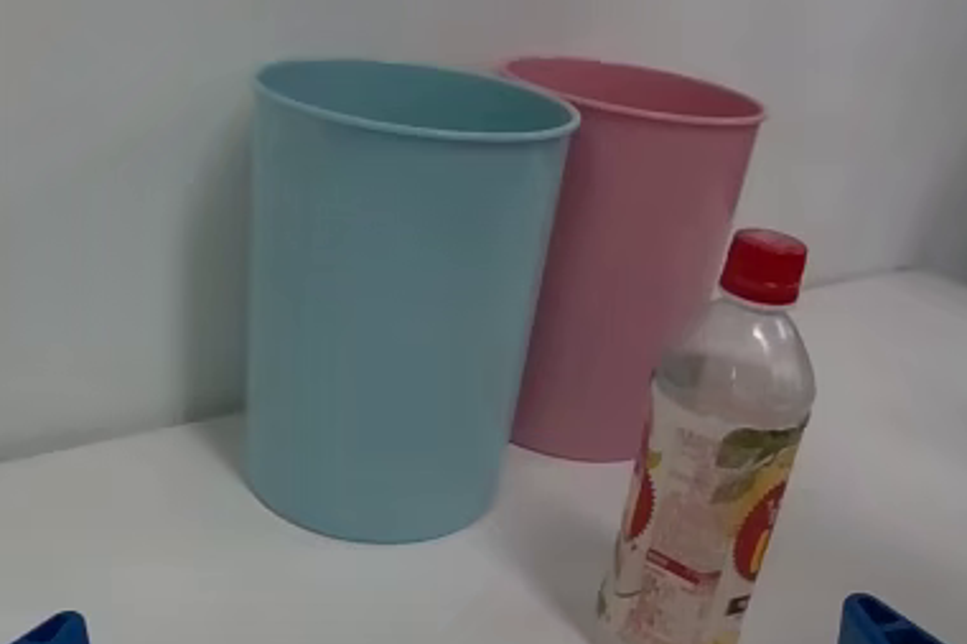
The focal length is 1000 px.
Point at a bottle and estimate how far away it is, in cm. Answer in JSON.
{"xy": [721, 434], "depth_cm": 37.8}
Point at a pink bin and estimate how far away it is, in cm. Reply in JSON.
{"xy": [650, 184], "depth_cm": 52.2}
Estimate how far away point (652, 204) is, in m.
0.528
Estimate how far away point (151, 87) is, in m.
0.499
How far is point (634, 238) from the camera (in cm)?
53.7
